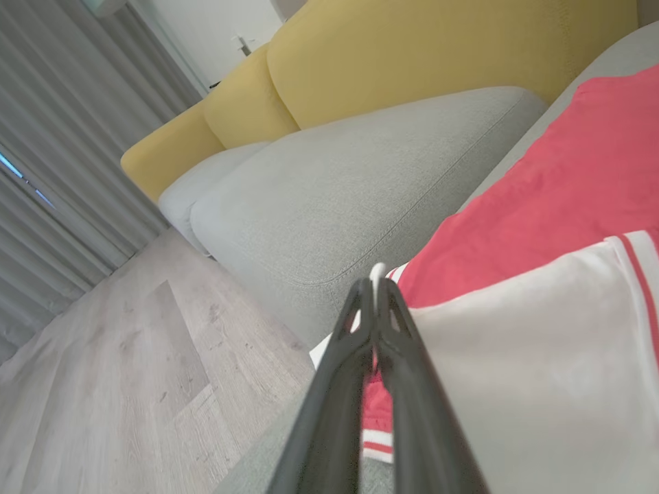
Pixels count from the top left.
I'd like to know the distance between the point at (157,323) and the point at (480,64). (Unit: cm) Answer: Roughly 160 cm in a straight line.
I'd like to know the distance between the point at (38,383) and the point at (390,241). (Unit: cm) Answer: Roughly 232 cm in a straight line.
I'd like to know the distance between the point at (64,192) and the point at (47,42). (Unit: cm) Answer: Roughly 110 cm in a straight line.
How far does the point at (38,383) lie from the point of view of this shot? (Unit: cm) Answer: Roughly 190 cm from the viewpoint.
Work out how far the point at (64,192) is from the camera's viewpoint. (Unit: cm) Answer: 288 cm, roughly.
